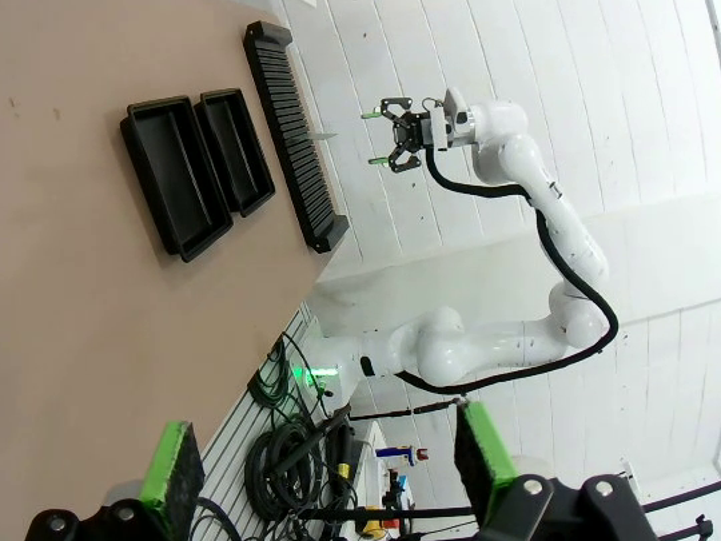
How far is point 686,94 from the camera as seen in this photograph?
5.623 feet

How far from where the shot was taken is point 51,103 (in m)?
0.381

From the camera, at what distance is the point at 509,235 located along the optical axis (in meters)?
2.130

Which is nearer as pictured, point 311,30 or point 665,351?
point 311,30

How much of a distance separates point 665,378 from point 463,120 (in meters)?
2.185

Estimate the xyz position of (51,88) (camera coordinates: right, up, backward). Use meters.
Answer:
(-0.301, 0.179, -0.381)

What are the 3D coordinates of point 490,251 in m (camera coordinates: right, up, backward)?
(0.583, 0.084, -2.107)

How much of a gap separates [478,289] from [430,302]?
235 millimetres

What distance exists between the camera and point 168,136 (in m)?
0.571

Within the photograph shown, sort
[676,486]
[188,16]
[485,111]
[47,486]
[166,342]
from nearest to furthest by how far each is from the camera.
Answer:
[47,486] < [166,342] < [188,16] < [485,111] < [676,486]

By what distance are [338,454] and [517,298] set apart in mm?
1245

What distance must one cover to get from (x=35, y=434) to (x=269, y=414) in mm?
696

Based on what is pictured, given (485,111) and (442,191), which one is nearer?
(485,111)

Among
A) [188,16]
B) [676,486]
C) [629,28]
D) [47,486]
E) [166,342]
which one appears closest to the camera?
[47,486]

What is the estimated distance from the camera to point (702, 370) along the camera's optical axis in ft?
7.105

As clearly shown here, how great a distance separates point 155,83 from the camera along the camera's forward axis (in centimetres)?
55.5

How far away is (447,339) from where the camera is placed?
1078 mm

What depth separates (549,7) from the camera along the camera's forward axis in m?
1.723

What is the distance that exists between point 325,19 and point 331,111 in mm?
423

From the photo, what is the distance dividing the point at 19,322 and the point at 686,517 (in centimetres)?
325.9

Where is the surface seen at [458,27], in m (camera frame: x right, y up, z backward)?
(0.423, 1.024, -1.836)

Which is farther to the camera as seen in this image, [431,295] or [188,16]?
[431,295]

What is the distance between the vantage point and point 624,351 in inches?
88.44
